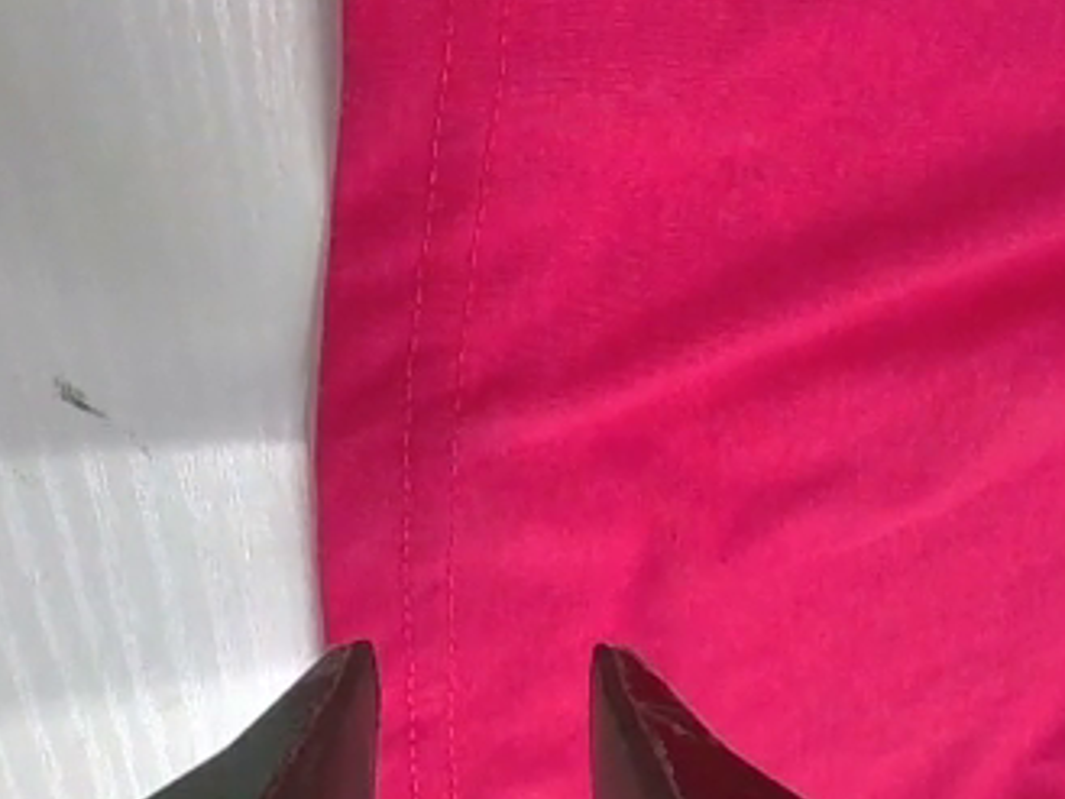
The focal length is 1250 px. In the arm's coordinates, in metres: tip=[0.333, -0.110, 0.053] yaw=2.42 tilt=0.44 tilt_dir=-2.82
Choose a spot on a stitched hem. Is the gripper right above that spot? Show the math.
Stitched hem: at (438, 380)
Going straight down, the gripper lands at: (401, 559)
Gap right in the image ≈ 0.005 m
Gap up in the image ≈ 0.027 m
Image right, in the arm's axes = (cos(yaw), sin(yaw)) = (cos(2.42), sin(2.42)) = (-0.751, 0.661)
Image up, in the arm's axes = (-sin(yaw), cos(yaw)) = (-0.661, -0.751)
Move = gap right × image right + gap up × image up = 0.005 × (-0.751, 0.661) + 0.027 × (-0.661, -0.751) = (-0.022, -0.017) m
New position = tip + move = (0.333, -0.110) + (-0.022, -0.017) = (0.311, -0.127) m
Distance to move = √((-0.022)² + (-0.017)²) = 0.028 m
Lined up (within 0.02 m)? 0.028 ≥ 0.02, so no
